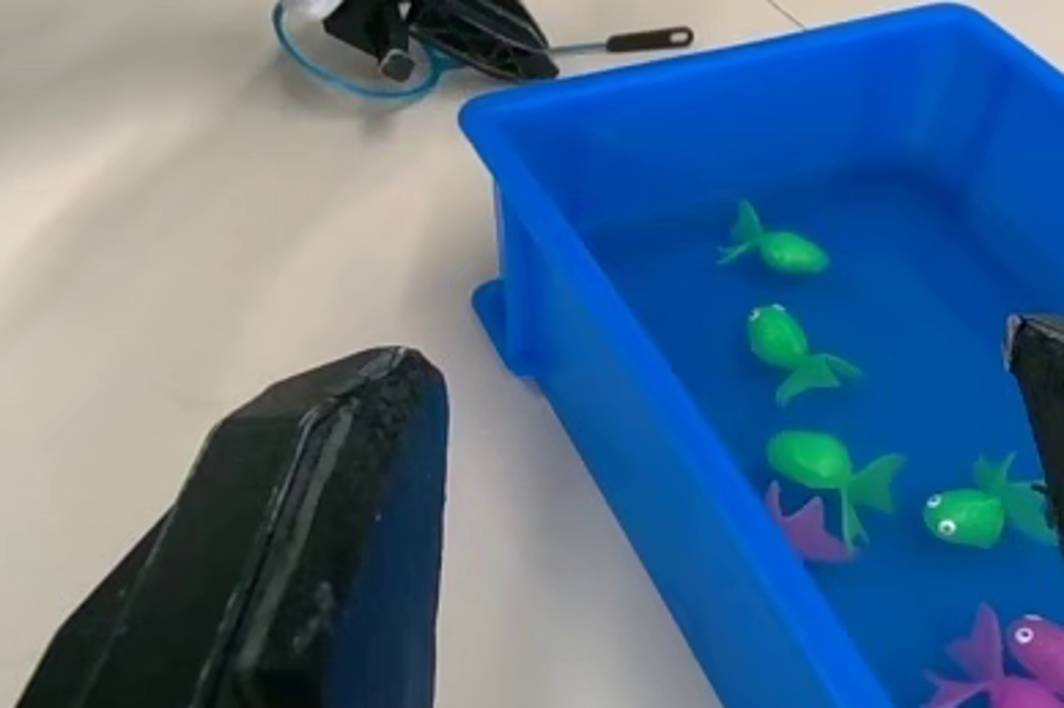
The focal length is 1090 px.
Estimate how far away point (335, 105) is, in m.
0.457
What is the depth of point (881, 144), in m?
0.411
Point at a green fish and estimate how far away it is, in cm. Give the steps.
Pixel: (813, 459)
Edge pixels: (808, 431), (886, 512)
Apparent size = sqrt((886 - 808)^2 + (512 - 431)^2) = 112 px
Physical size: about 3.1 cm
Depth = focal length * physical size / apparent size = 1090 * 3.1 / 112 = 30.2 cm
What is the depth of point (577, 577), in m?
0.296
